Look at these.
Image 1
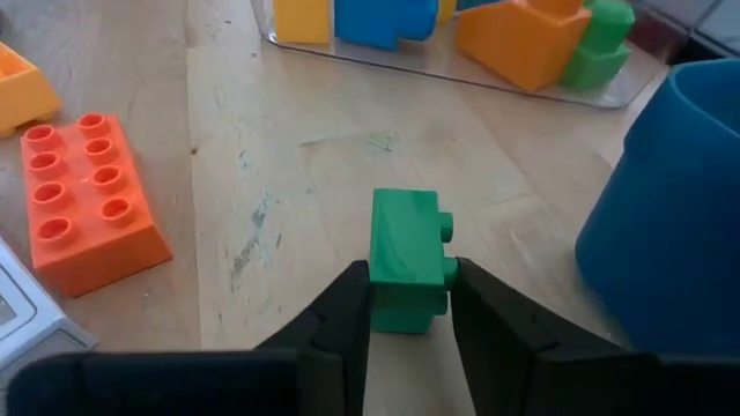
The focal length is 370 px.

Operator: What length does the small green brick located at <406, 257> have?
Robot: 4.5 centimetres
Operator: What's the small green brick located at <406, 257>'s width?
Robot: 2.3 centimetres
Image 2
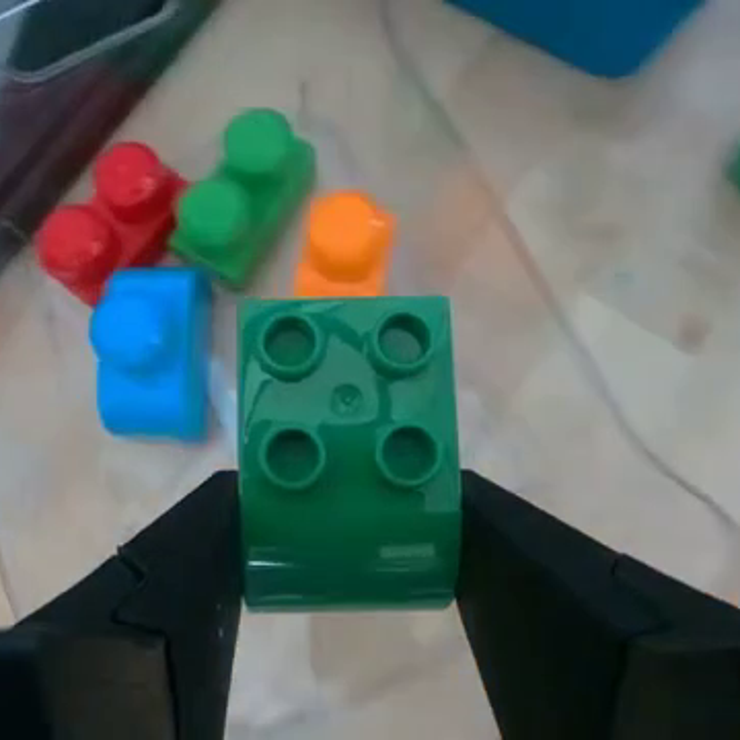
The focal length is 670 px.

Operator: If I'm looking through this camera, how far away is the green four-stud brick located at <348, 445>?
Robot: 9.3 centimetres
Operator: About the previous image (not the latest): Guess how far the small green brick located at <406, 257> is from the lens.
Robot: 10.1 centimetres
